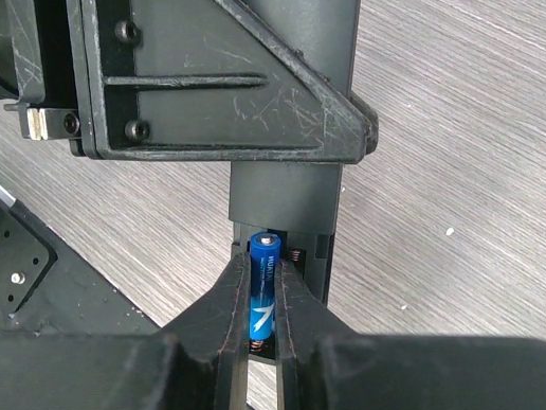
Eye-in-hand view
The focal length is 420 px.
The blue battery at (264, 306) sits 14.1 centimeters from the camera.
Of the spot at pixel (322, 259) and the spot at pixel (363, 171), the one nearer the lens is the spot at pixel (322, 259).
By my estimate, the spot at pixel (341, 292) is 30.0 centimeters from the camera.
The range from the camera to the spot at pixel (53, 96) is 12.5 centimeters.
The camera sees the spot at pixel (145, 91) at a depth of 13.5 centimeters.
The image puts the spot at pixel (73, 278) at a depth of 35.0 centimeters.
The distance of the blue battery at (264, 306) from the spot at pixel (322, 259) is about 2.6 centimeters.
